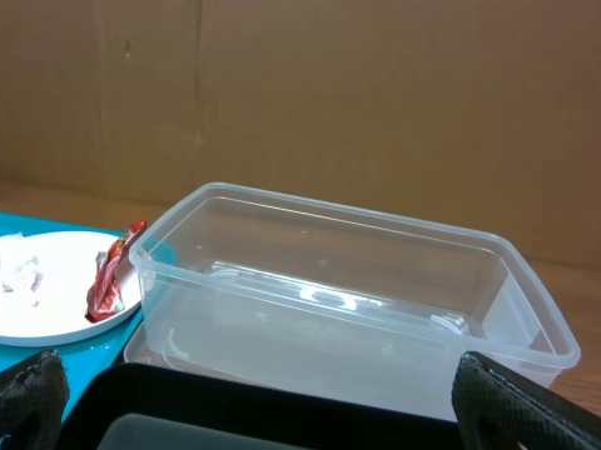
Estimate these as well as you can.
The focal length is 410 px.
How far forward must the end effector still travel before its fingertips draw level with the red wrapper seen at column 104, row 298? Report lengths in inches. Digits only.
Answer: 9.9
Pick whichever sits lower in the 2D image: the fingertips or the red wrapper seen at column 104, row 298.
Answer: the fingertips
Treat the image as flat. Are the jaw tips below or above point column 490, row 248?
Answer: below
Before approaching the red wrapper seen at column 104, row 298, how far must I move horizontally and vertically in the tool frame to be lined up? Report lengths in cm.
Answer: 14.9 left, then 15.6 down
